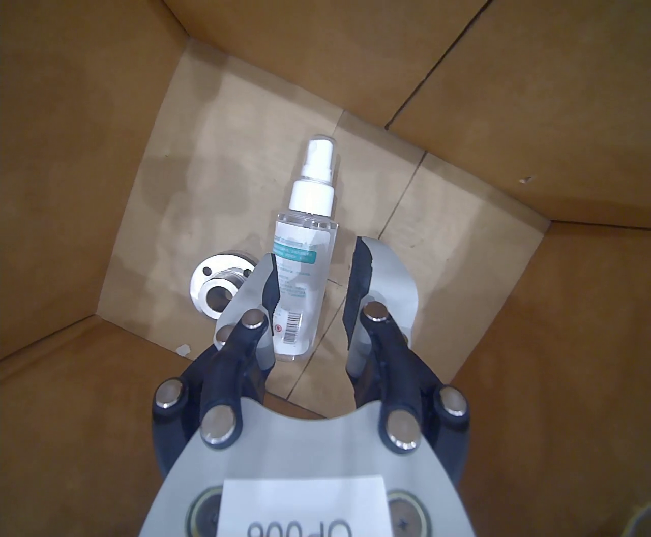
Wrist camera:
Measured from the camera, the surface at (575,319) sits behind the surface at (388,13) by 52 millimeters.
